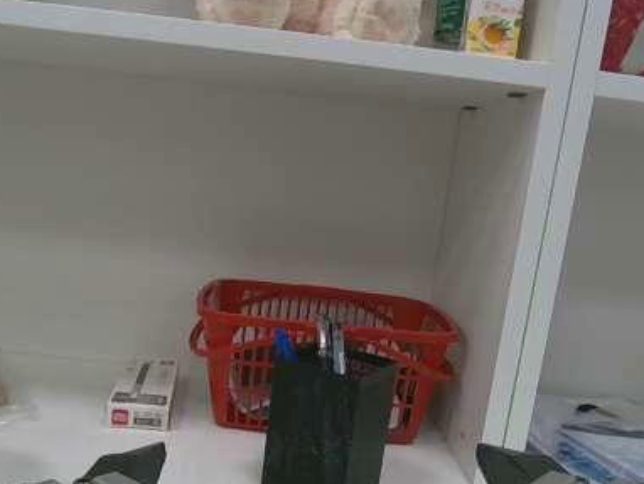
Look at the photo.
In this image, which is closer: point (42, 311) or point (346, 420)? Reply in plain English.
Point (346, 420).

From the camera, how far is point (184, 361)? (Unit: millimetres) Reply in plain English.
It's roughly 745 mm from the lens.

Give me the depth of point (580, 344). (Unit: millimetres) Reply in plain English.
That's 784 mm.

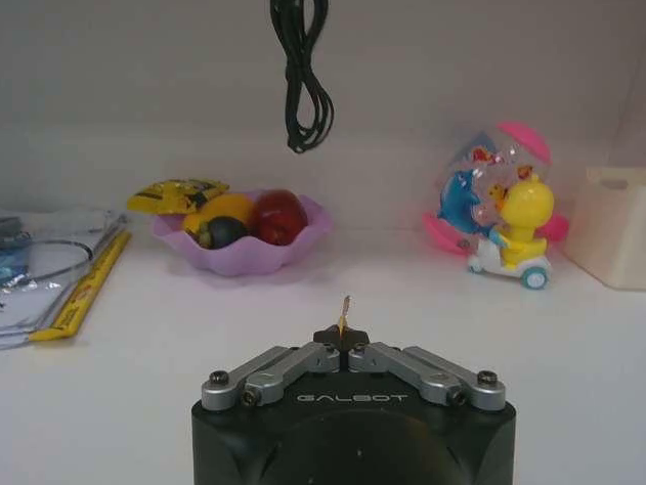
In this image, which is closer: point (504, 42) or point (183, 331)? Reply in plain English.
Point (183, 331).

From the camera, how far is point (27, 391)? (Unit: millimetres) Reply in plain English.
It's roughly 274 mm from the lens.

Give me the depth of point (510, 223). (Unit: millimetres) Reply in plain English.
That's 446 mm.

